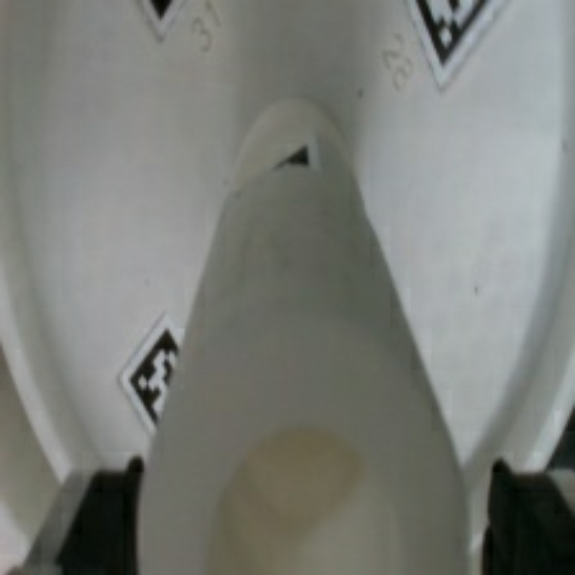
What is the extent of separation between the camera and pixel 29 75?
0.421 ft

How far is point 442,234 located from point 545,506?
0.241 feet

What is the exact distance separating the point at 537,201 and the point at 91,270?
152 mm

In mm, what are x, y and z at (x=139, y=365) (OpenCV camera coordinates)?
(-56, 17, 151)

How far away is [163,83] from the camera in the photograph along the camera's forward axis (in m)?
0.129

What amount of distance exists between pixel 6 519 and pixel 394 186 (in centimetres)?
14.4

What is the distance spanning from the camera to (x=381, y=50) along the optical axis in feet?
0.411

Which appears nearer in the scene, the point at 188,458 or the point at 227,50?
the point at 188,458

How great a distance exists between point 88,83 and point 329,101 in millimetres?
77

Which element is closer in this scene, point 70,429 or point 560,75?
point 560,75

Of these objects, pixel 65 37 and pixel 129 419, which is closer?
pixel 65 37

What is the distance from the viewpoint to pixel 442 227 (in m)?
0.136

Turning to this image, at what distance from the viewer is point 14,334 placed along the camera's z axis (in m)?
0.138

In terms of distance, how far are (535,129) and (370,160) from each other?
0.051 meters

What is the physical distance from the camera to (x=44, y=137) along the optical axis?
0.435 ft

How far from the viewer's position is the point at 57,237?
0.140 m

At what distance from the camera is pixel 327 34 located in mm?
125

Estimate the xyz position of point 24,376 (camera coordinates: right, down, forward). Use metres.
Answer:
(-0.093, 0.018, 0.141)

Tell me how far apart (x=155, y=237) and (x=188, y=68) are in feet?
0.114

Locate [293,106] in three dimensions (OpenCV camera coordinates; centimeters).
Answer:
(0.1, -3.1, 12.7)

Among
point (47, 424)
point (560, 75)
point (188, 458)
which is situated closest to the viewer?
point (188, 458)

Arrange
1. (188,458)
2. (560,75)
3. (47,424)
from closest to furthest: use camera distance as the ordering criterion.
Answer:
(188,458) → (560,75) → (47,424)

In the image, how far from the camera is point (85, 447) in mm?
156
